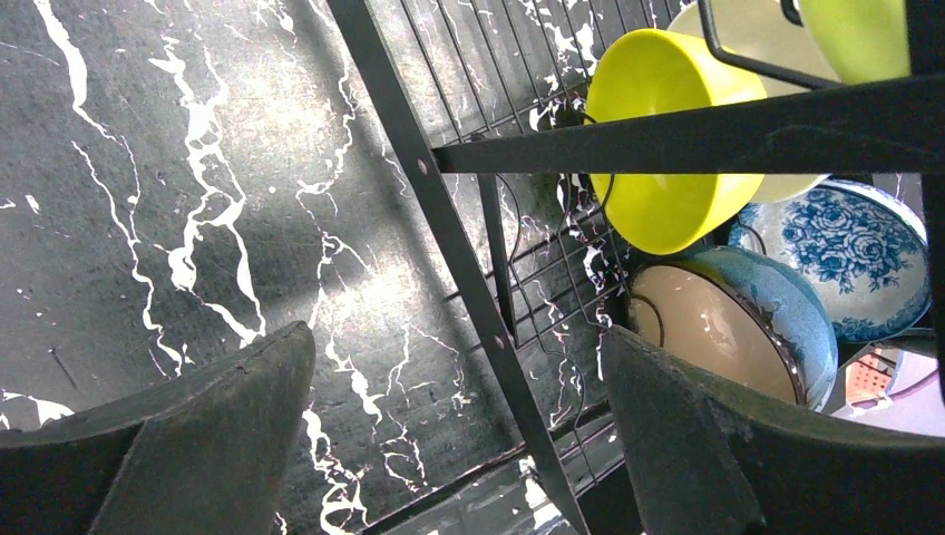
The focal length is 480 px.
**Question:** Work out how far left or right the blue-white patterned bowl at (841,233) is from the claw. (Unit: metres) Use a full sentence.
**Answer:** Lining my fingers up with the blue-white patterned bowl at (841,233) takes a sideways move of 0.271 metres to the right.

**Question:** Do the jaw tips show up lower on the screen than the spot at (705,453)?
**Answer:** No.

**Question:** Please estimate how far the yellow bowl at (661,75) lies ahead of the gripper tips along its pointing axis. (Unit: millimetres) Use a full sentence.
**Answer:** The yellow bowl at (661,75) lies ahead of the gripper tips, along the gripper axis, by 168 millimetres.

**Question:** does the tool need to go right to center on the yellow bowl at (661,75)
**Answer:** Yes

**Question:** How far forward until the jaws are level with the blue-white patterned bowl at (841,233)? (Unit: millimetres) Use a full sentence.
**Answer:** Projected onto the approach axis, the distance from the fingertips to the blue-white patterned bowl at (841,233) comes to 155 millimetres.

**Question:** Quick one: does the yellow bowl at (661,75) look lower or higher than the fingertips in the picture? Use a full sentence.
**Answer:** In the picture, the yellow bowl at (661,75) appears higher than the fingertips.

